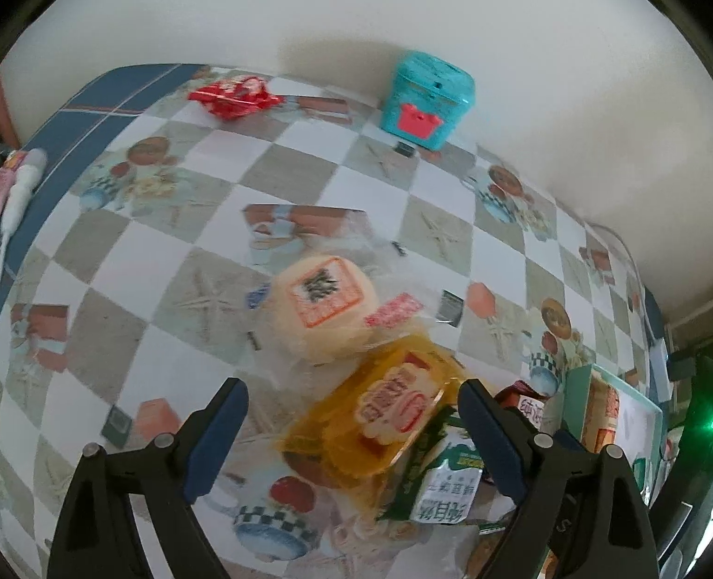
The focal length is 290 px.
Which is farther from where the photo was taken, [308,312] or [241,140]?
[241,140]

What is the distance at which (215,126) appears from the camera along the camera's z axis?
0.734 feet

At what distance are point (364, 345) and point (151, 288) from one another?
0.466ft

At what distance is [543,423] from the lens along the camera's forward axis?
18.5 cm

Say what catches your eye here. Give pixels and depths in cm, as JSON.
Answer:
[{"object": "yellow packet", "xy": [384, 416], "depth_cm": 11.9}]

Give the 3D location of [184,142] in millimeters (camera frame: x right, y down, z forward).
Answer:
(-160, -141, 207)

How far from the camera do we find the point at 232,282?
17.0 centimetres

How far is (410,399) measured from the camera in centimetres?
12.2

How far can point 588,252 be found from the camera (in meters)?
0.302

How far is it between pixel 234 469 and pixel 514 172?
0.418 metres

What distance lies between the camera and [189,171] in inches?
7.69

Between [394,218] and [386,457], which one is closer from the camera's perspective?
[386,457]

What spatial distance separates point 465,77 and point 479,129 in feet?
0.306

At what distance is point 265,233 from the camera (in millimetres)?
190

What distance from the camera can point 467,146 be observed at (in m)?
0.305

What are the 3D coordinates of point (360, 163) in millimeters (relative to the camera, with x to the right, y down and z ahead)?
(4, -115, 242)

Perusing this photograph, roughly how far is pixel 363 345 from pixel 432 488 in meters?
0.092

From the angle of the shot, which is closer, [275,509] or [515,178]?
[275,509]
